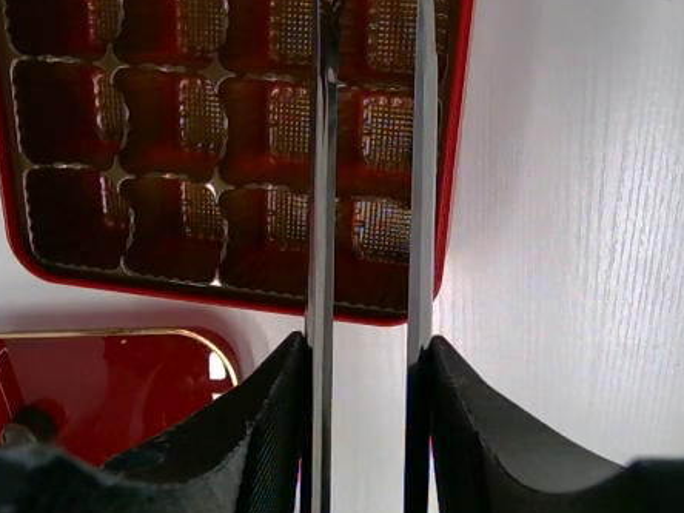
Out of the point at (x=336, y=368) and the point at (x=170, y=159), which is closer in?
point at (x=170, y=159)
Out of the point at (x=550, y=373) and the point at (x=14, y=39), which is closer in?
point at (x=14, y=39)
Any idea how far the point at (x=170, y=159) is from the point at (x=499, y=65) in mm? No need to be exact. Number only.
142
